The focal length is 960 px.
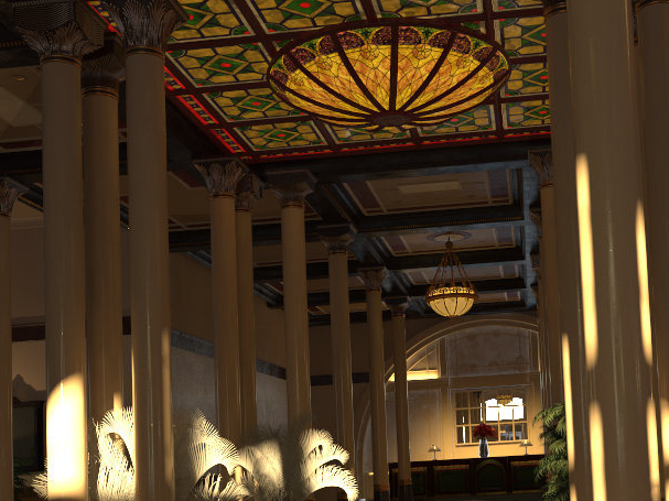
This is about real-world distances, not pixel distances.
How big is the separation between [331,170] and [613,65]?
1035 centimetres

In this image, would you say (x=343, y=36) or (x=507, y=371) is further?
(x=507, y=371)

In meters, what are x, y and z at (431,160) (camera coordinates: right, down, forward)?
(1.50, -1.37, 15.05)

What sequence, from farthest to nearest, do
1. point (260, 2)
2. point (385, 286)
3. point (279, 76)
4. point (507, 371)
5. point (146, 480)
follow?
1. point (507, 371)
2. point (385, 286)
3. point (279, 76)
4. point (260, 2)
5. point (146, 480)

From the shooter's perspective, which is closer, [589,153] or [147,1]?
[589,153]

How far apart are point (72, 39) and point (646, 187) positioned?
18.5 ft

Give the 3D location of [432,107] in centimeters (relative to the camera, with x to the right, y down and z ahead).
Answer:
(119, -171, 1194)

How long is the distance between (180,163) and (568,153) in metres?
7.43

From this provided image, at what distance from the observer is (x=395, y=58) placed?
36.1 ft

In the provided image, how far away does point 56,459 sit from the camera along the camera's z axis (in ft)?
29.2

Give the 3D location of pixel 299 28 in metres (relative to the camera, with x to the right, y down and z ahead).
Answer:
(-0.38, -2.39, 11.06)

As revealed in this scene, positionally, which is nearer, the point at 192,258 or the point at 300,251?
the point at 300,251

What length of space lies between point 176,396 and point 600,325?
15840mm

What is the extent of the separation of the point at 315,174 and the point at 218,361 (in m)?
3.45

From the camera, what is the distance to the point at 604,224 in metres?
4.95

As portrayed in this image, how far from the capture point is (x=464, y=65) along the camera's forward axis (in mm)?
11337

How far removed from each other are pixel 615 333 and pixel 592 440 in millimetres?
579

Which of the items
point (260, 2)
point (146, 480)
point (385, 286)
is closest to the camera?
point (146, 480)

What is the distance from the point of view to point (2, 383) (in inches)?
569

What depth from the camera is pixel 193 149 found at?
46.4 ft

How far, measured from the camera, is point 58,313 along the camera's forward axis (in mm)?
9208

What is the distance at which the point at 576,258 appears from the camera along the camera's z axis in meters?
8.32

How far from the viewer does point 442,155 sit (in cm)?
1503
